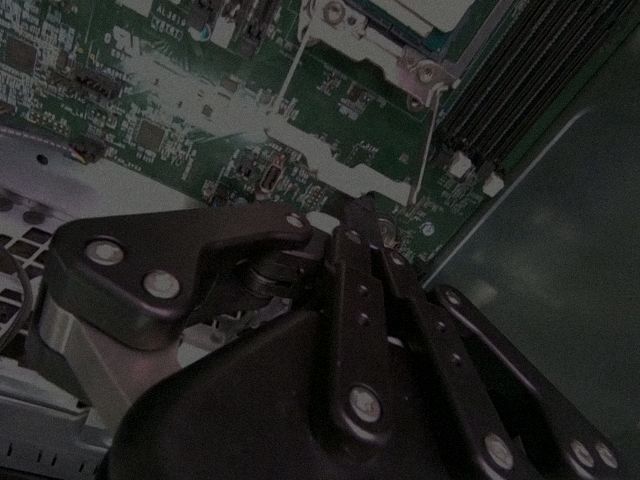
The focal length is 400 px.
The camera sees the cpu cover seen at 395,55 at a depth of 0.164 m.
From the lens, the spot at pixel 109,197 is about 0.216 m away.
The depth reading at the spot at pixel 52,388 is 0.161 m.
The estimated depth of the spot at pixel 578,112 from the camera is 0.177 m.
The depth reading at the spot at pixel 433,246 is 0.223 m.
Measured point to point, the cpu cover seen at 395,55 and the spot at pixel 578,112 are 0.088 m apart.
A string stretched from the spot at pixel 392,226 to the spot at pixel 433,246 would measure 0.032 m.
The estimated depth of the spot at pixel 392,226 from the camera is 0.209 m.
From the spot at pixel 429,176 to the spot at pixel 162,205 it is 0.141 m.
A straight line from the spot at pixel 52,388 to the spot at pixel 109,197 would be 0.101 m long.
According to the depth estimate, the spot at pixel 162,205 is 0.212 m from the camera.
